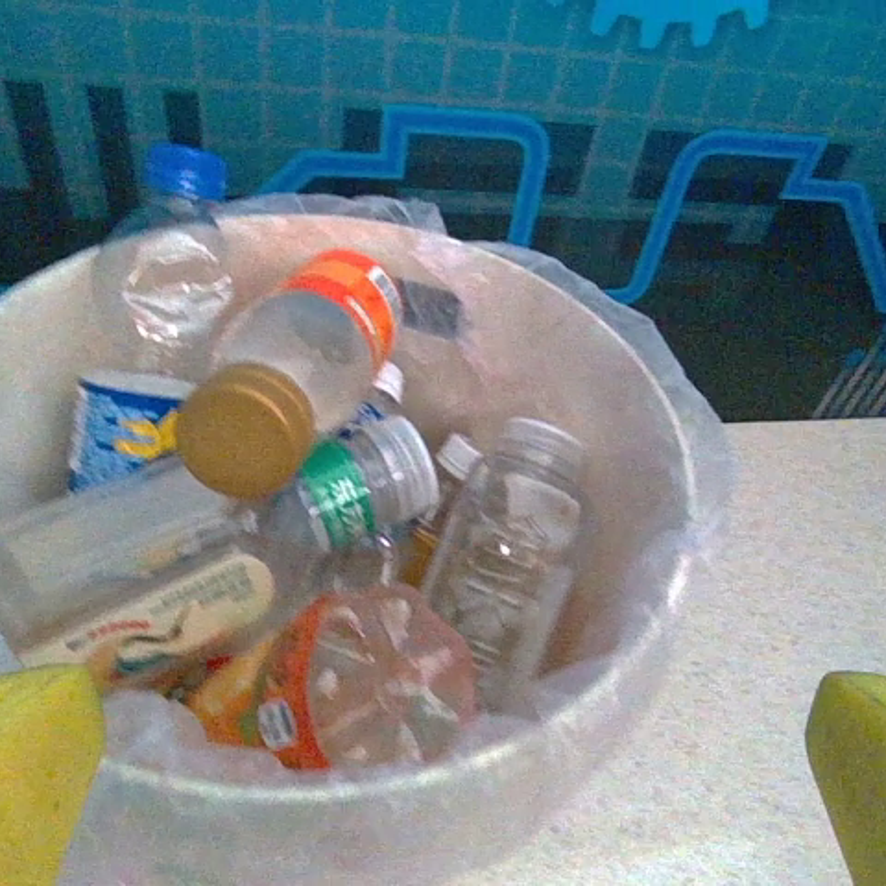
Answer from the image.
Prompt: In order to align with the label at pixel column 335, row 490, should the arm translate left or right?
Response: left

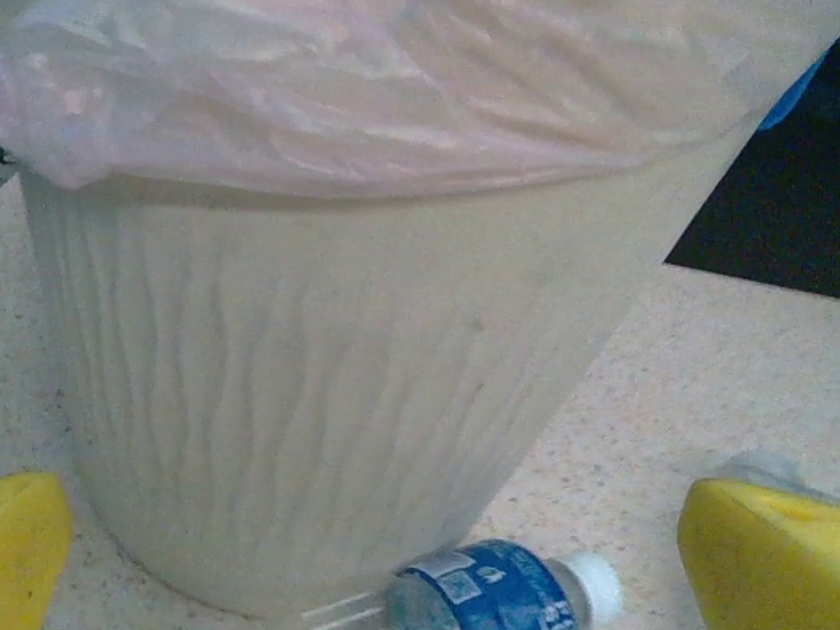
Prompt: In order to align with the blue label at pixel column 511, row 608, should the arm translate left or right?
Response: right

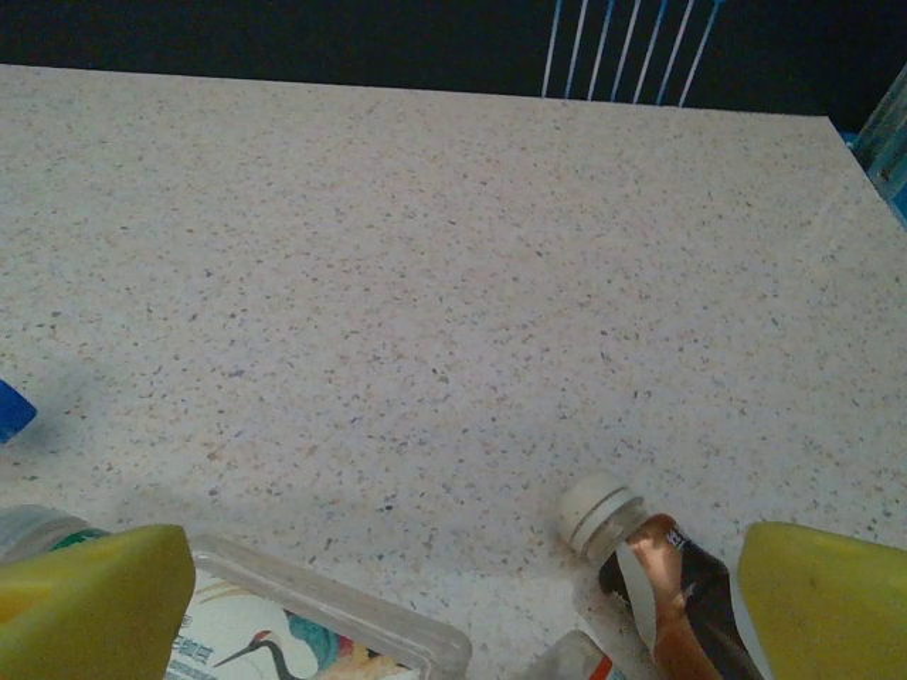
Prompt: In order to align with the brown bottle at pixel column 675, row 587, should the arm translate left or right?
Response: right

